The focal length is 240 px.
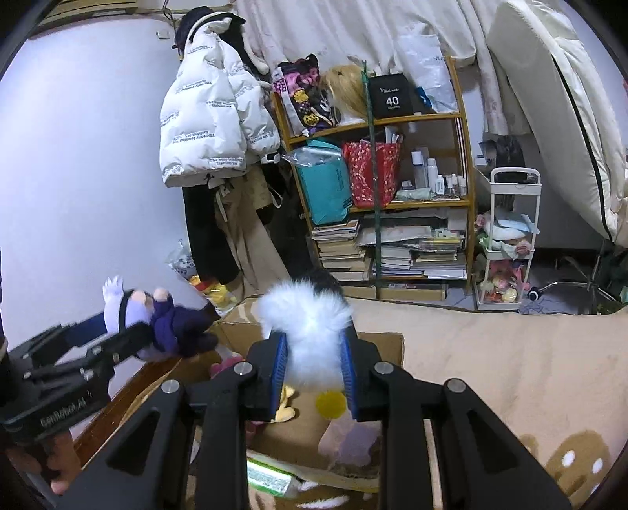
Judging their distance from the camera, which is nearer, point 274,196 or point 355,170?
point 355,170

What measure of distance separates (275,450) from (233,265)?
885 mm

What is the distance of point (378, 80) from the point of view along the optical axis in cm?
65.0

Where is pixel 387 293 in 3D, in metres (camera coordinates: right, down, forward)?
(0.331, 0.147, 1.039)

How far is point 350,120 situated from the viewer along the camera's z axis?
2.655ft

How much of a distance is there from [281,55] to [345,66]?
0.362 m

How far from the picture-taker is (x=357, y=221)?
962 millimetres

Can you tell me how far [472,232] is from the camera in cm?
78.8

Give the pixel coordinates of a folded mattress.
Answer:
(557, 117)

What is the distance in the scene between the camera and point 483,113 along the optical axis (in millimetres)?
710

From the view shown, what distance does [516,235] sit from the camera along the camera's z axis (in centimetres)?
59.7

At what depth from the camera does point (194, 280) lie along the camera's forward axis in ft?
3.338

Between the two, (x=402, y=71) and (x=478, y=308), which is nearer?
(x=402, y=71)

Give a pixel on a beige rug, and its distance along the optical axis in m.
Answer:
[510, 353], 0.243 m

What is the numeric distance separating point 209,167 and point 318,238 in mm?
538

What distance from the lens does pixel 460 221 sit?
84.2 cm

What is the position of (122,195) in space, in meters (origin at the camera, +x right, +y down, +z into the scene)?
(-0.858, -0.292, 0.813)

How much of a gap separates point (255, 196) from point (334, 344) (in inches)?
38.10

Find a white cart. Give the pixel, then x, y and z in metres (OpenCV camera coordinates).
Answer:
(506,243), at (0.643, -0.058, 0.616)

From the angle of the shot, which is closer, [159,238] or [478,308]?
[478,308]
